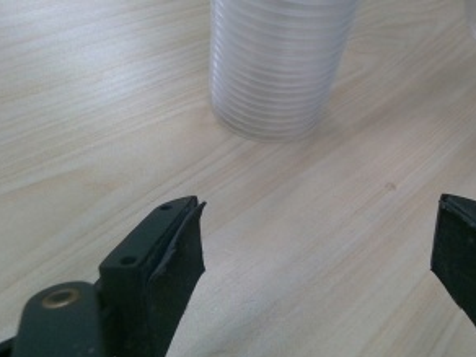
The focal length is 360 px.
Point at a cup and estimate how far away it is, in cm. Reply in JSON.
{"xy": [277, 36], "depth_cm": 15.3}
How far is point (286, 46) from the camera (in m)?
0.158
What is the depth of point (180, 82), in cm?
22.2
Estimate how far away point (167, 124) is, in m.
0.200
